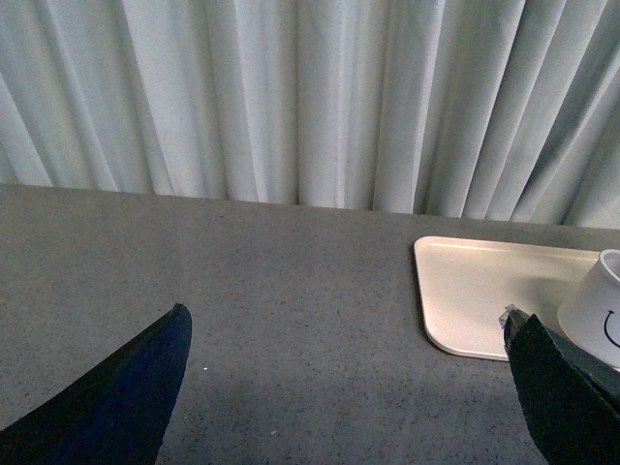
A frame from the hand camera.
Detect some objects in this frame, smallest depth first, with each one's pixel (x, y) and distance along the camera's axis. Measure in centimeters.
1. white mug: [590, 318]; 37.8 cm
2. beige tray: [465, 286]; 49.1 cm
3. gray curtain: [494, 109]; 54.2 cm

